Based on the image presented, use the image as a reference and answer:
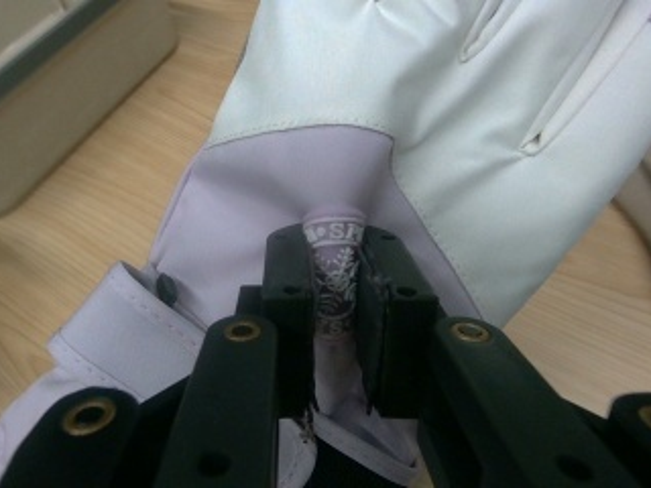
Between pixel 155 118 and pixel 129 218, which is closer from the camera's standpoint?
pixel 129 218

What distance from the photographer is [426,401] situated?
0.076m

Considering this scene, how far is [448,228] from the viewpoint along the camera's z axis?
0.103 m

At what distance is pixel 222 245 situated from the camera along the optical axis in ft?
0.339

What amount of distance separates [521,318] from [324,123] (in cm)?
21.2

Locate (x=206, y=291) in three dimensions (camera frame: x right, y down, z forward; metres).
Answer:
(-0.030, 0.012, 0.108)

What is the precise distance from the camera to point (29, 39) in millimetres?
431

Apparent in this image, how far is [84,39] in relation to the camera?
309 mm

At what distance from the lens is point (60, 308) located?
0.272 meters

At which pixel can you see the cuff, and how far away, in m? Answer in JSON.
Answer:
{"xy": [334, 279], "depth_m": 0.092}

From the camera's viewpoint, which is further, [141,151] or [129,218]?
[141,151]

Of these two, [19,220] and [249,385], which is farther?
[19,220]

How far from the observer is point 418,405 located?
0.079m

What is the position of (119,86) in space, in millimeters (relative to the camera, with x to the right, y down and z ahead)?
(-176, -134, 360)

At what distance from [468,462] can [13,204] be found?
0.362 meters

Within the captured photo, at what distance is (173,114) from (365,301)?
1.082 ft

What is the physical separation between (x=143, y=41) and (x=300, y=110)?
345 millimetres

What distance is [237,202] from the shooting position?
0.099m
